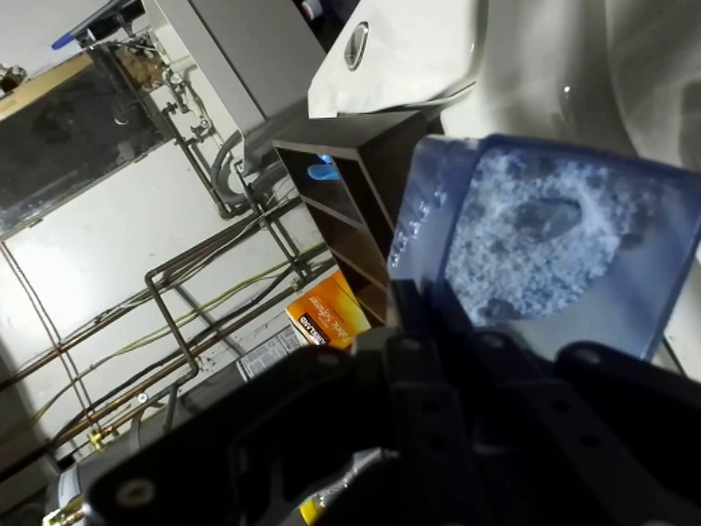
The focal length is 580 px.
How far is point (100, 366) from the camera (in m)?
2.684
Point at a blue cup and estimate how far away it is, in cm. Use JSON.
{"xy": [636, 284], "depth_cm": 14.8}
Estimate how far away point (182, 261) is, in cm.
268.2
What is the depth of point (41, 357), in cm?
269.5
